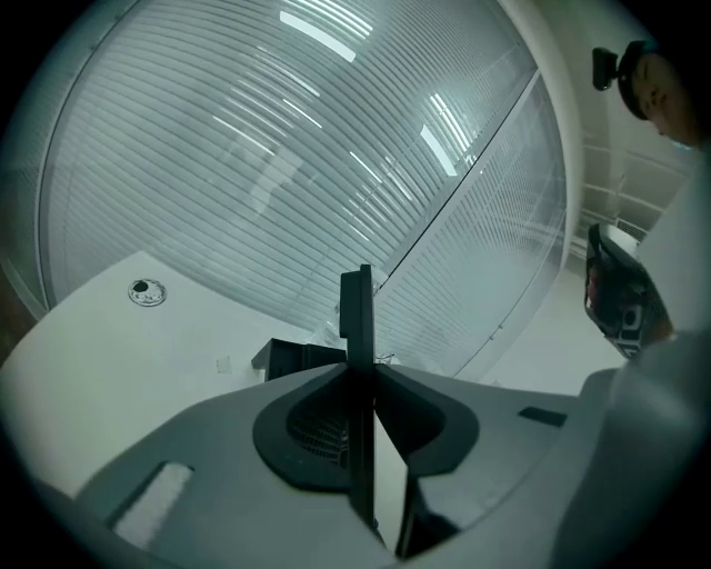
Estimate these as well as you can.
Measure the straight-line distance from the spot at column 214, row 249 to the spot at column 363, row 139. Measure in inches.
15.5 inches.
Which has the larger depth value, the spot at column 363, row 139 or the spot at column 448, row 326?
The spot at column 448, row 326.
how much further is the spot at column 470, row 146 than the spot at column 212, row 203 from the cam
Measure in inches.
3.7 inches.
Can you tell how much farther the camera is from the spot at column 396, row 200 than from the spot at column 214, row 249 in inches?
3.2 inches.
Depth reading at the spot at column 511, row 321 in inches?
41.0 inches.
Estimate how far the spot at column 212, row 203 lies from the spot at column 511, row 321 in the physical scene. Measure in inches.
70.1 inches.
